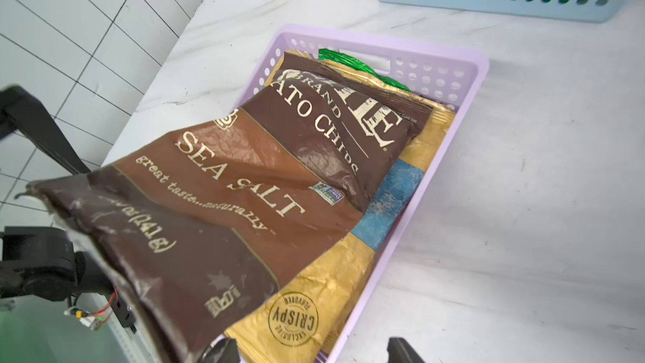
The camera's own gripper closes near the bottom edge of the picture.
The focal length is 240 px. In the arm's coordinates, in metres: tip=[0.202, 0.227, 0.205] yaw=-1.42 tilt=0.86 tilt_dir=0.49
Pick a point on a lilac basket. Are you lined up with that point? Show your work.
Lilac basket: pixel (443, 73)
Where the gripper would land if lowered straight down: (374, 320)
Error right in the image ≈ 0.093 m
Error up in the image ≈ 0.220 m
Image right, in the arm's axes = (cos(yaw), sin(yaw)) = (cos(-1.42), sin(-1.42)) = (0.150, -0.989)
Image up, in the arm's axes = (-sin(yaw), cos(yaw)) = (0.989, 0.150)
Move = error right · image right + error up · image up = 0.093 · (0.150, -0.989) + 0.220 · (0.989, 0.150) = (0.232, -0.059) m
New position = tip + move = (0.202, 0.227) + (0.232, -0.059) = (0.434, 0.168) m
Distance to move = √(0.232² + (-0.059)²) = 0.239 m
Lined up (within 0.02 m)? 0.239 ≥ 0.02, so no
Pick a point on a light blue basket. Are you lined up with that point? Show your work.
Light blue basket: pixel (569, 12)
Where the gripper would land if lowered straight down: (374, 320)
Error right in the image ≈ 0.235 m
Error up in the image ≈ 0.302 m
Image right, in the arm's axes = (cos(yaw), sin(yaw)) = (cos(-1.42), sin(-1.42)) = (0.150, -0.989)
Image up, in the arm's axes = (-sin(yaw), cos(yaw)) = (0.989, 0.150)
Move = error right · image right + error up · image up = 0.235 · (0.150, -0.989) + 0.302 · (0.989, 0.150) = (0.334, -0.187) m
New position = tip + move = (0.202, 0.227) + (0.334, -0.187) = (0.536, 0.040) m
Distance to move = √(0.334² + (-0.187)²) = 0.383 m
Lined up (within 0.02 m)? 0.383 ≥ 0.02, so no
